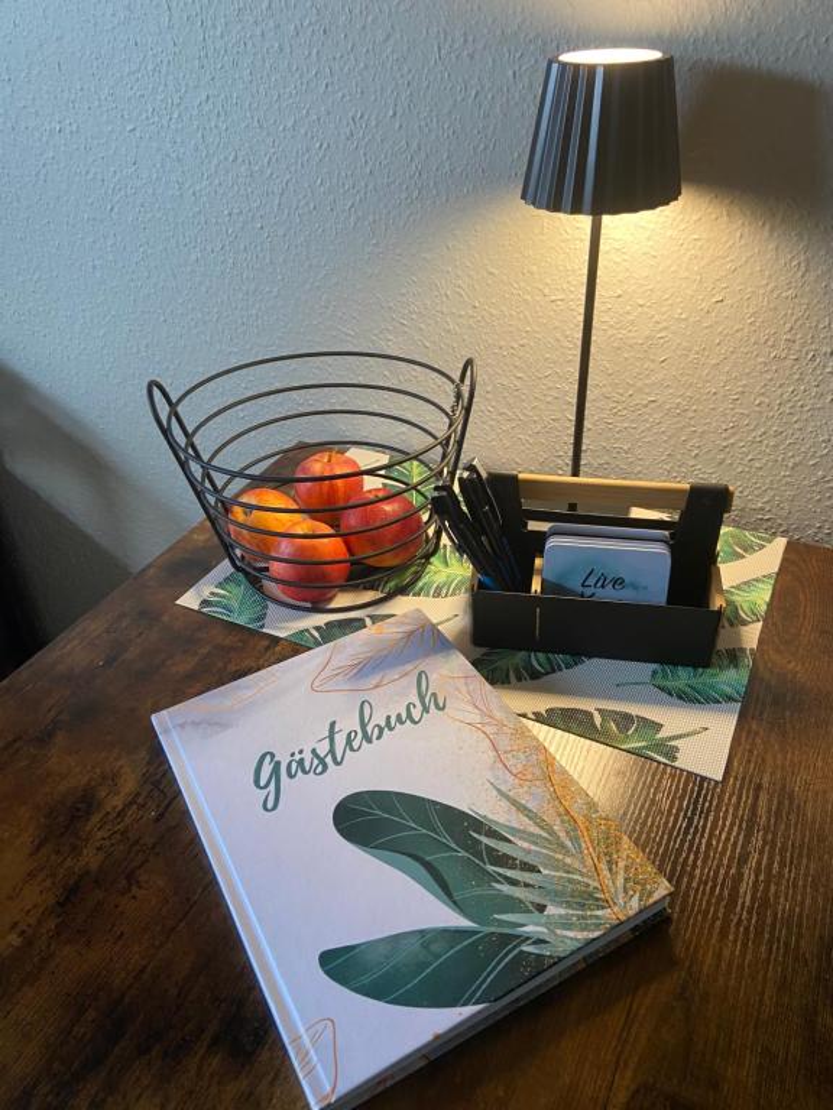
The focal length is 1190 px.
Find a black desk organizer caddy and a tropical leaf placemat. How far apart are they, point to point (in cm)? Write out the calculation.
Black desk organizer caddy: pixel (593, 616), depth ≈ 86.6 cm
Tropical leaf placemat: pixel (564, 680), depth ≈ 86.9 cm
Difference in the image plane ≈ 5.1 cm
Depth difference = 86.9 - 86.6 = 0.3 cm
Total distance = √(difference in the image plane² + depth difference²) = √(5.1² + 0.3²) = 5.1 cm
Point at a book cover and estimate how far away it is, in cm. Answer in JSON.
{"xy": [396, 850], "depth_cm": 72.2}
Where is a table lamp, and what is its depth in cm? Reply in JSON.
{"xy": [602, 155], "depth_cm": 81.2}
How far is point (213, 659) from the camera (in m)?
0.904
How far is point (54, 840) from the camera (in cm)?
76.0
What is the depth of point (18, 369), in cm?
142.1
